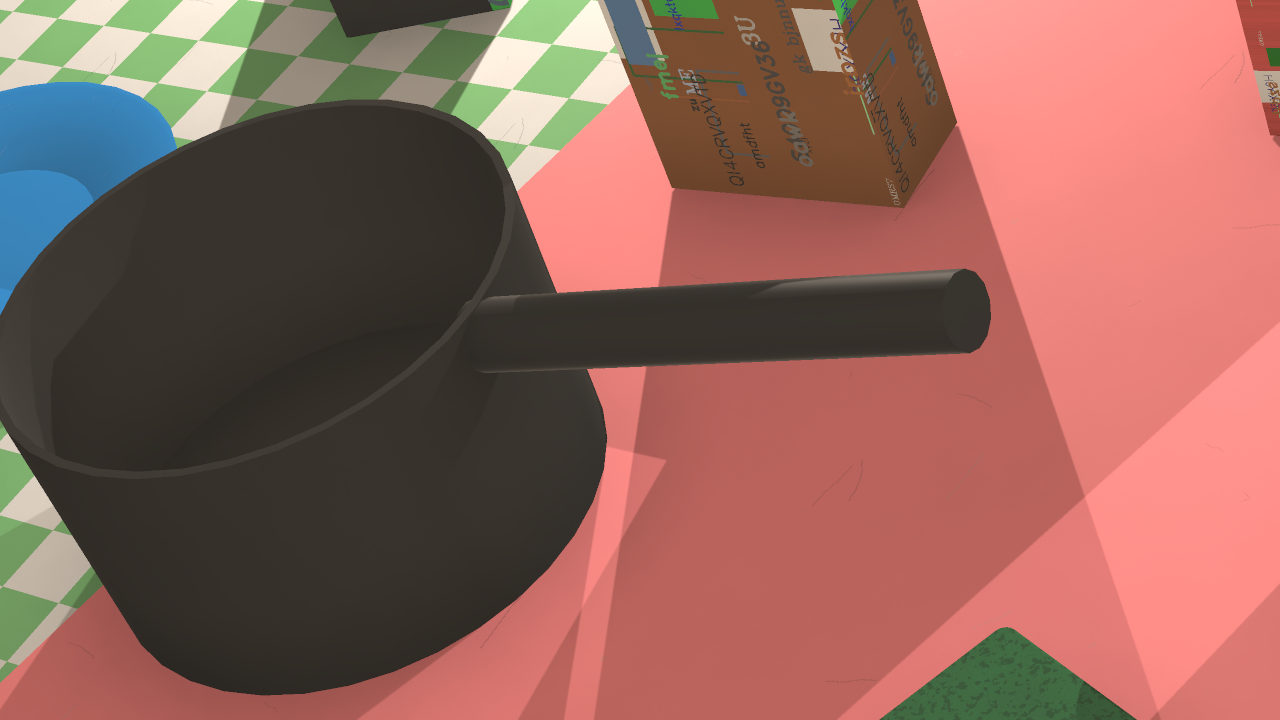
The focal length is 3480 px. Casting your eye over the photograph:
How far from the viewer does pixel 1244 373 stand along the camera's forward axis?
1.020 metres

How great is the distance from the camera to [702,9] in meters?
1.106

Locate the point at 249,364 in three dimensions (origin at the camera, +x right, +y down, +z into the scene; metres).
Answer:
(-0.130, 0.002, 1.158)

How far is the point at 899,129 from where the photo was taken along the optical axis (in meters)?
1.120

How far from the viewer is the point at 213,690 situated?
105.9 cm

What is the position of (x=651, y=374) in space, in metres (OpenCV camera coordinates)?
(0.004, 0.005, 1.106)

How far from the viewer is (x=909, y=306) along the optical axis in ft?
2.942

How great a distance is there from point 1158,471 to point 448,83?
0.371 m

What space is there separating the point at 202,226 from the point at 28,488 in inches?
4.49

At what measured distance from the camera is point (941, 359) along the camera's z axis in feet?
3.500

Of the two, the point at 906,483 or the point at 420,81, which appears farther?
the point at 420,81

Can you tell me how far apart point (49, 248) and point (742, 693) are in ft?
0.893

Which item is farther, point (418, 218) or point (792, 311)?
point (418, 218)

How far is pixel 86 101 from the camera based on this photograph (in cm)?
131.0

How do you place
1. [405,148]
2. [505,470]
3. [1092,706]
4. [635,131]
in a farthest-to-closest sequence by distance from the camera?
[635,131] → [405,148] → [505,470] → [1092,706]

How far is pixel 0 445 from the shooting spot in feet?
3.900

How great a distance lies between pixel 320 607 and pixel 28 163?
352 mm
